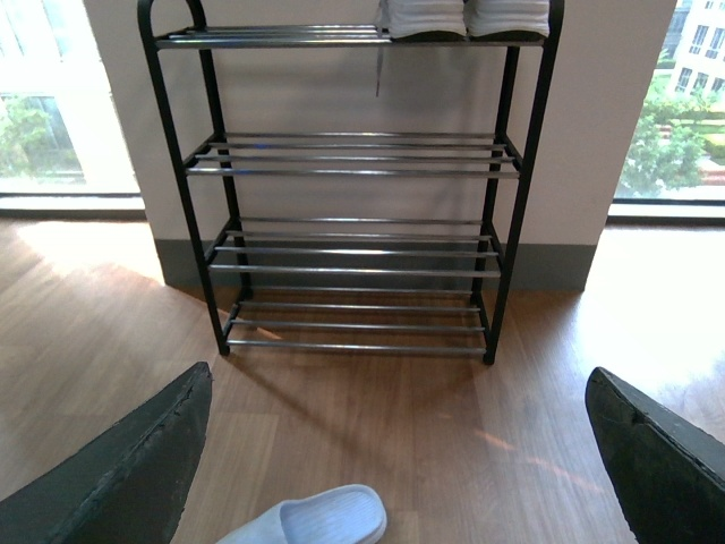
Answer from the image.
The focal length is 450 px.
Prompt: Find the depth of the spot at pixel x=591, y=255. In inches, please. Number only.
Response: 37.6

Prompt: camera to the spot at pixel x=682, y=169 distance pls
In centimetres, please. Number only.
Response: 128.3

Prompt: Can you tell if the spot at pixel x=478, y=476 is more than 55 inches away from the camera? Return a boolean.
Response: False

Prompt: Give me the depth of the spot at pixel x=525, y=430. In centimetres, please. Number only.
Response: 69.9

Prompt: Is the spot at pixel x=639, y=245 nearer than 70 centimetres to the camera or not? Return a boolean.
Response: False

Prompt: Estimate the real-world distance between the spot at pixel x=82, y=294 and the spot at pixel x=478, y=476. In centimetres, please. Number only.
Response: 92.6

